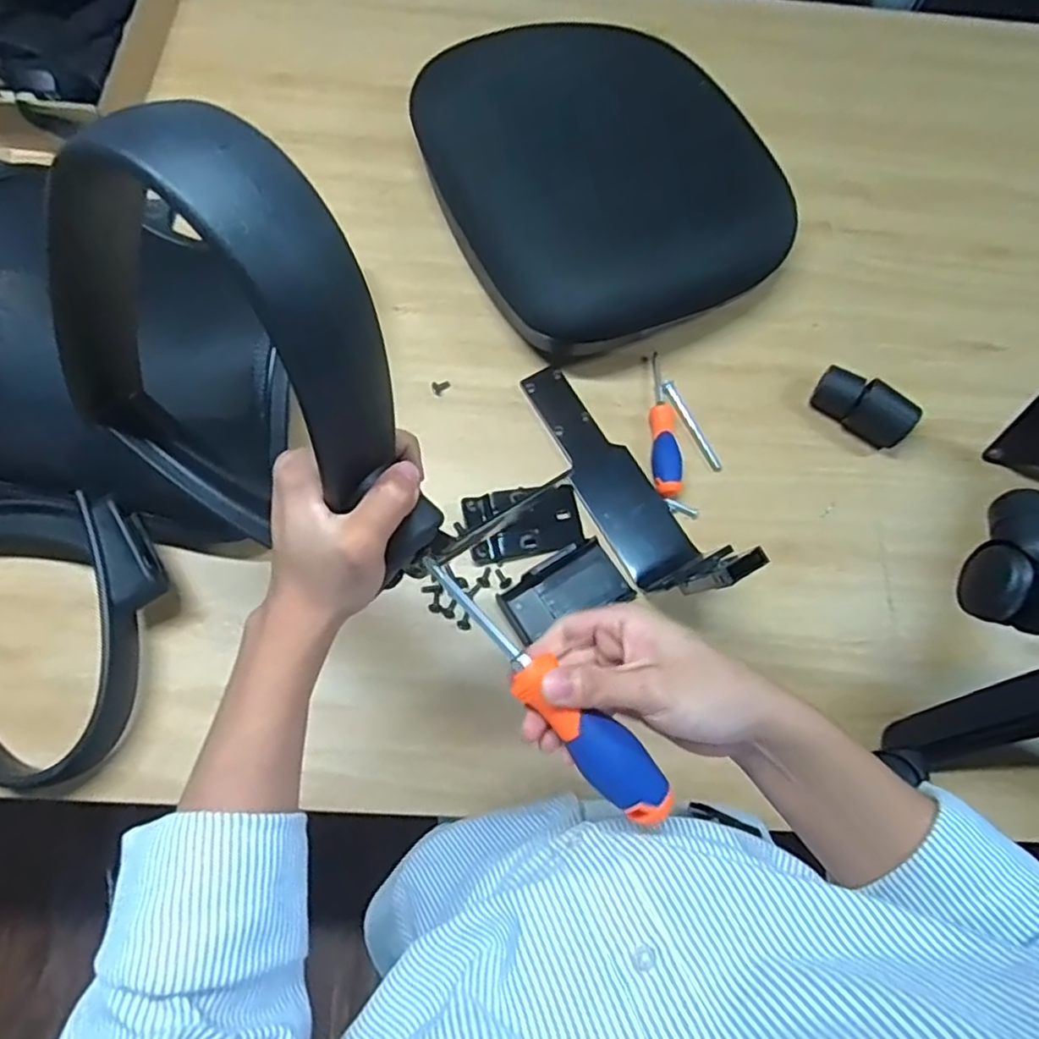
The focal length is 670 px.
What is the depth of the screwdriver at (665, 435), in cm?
75.4
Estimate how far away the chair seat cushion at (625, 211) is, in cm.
80.3
